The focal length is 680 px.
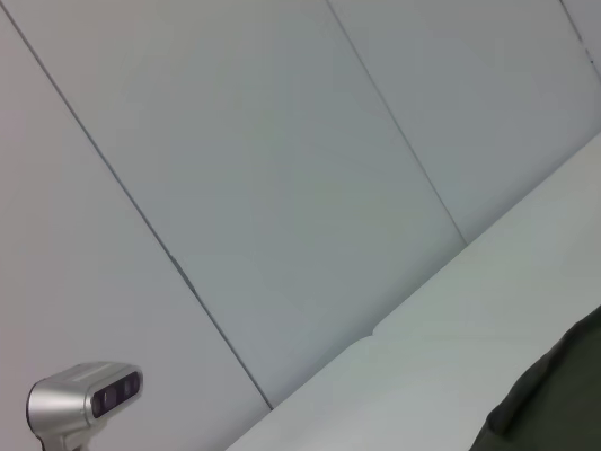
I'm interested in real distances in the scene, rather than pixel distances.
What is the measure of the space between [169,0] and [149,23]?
0.041m

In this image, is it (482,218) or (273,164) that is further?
(482,218)

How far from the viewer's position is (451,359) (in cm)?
69.1

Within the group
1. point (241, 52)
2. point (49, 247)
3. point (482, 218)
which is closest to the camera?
point (49, 247)

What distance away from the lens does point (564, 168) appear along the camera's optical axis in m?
1.076

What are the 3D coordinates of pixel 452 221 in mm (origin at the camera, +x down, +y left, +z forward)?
(-6, -231, 1030)

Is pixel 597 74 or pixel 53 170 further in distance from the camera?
pixel 597 74

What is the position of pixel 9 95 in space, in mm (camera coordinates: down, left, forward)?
(-148, 331, 800)

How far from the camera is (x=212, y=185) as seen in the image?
88.7 cm

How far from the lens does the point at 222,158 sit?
0.895m

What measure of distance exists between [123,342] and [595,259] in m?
0.545

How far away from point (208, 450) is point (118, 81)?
469 millimetres

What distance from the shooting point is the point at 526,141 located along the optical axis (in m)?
1.088

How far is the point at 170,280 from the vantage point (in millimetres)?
858

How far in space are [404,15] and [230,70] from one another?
0.286 m

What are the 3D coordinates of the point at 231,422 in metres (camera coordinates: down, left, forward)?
(0.251, 0.088, 0.873)

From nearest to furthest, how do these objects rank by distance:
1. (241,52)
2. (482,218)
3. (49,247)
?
1. (49,247)
2. (241,52)
3. (482,218)

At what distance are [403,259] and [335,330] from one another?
0.487 ft

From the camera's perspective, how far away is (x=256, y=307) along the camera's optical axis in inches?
35.39

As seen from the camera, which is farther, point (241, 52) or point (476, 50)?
point (476, 50)

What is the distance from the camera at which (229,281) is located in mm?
888

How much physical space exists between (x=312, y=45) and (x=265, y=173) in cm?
19.3

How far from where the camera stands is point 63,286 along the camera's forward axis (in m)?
0.809
